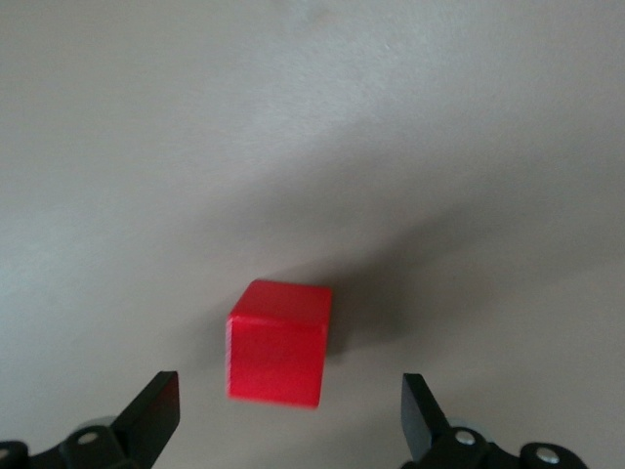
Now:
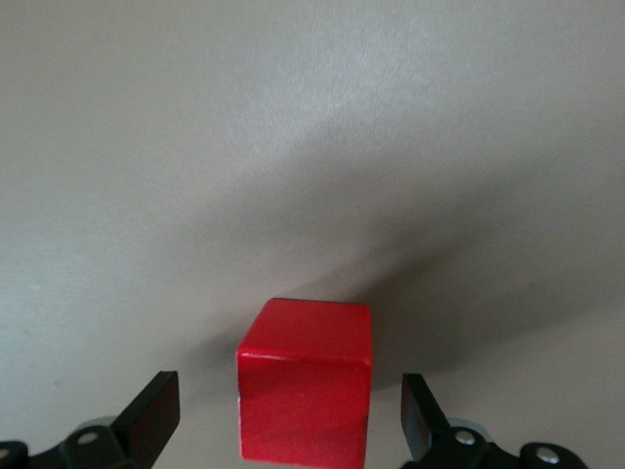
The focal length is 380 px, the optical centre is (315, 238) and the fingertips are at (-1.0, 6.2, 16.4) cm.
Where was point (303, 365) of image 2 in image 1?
[277, 330]
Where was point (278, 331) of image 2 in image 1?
[259, 305]
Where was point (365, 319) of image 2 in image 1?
[327, 296]
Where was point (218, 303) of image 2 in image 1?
[211, 283]
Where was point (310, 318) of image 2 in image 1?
[284, 295]
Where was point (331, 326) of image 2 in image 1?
[300, 302]
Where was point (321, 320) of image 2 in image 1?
[293, 297]
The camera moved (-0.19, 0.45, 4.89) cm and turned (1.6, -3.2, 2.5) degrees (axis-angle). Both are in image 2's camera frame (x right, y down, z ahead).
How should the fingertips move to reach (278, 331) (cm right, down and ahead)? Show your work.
In image 1: (259, 305)
Lens distortion: small
Without the rotation = (259, 305) rotated by (-1.6, 3.2, -2.5) degrees = (283, 317)
Parallax in y = 317 - 331 = -14 px
Pixels from centre = 317 - 238 = 79 px
Depth = (focal length * move down - pixels from centre * move ahead) / parallax = (380 * 0.45 - 79 * 4.89) / (-14) = (171 - 386.31) / (-14) = -215.31 / (-14) = 15.4 cm
Right of the camera = (x - centre x) * depth / focal length = (278 - 315) * 15.4 / 380 = -1.5 cm
Down from the camera = (y - centre y) * depth / focal length = (331 - 238) * 15.4 / 380 = 3.8 cm
From the fingertips = (right, down, depth) - fingertips = (-1.5, 3.8, 15.4) - (-1.0, 6.2, 16.4) = (-0.5, -2.4, -1.0) cm
Is that point where the fingertips would close? no
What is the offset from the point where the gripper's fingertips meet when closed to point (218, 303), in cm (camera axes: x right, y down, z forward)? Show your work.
In image 1: (211, 283)
Lens distortion: small
Without the rotation = (211, 283) rotated by (-1.6, 3.2, -2.5) degrees = (235, 297)
Parallax in x = 235 - 218 = 17 px
Pixels from centre = 235 - 315 = -80 px
Depth = (focal length * move right - pixels from centre * move ahead) / parallax = (380 * (-0.19) - (-80) * 4.89) / 17 = (-72.2 - (-391.2)) / 17 = 319 / 17 = 18.8 cm
Right of the camera = (x - centre x) * depth / focal length = (218 - 315) * 18.8 / 380 = -4.8 cm
Down from the camera = (y - centre y) * depth / focal length = (303 - 238) * 18.8 / 380 = 3.2 cm
From the fingertips = (right, down, depth) - fingertips = (-4.8, 3.2, 18.8) - (-1.0, 6.2, 16.4) = (-3.8, -3.0, 2.4) cm
Is that point where the fingertips would close? no
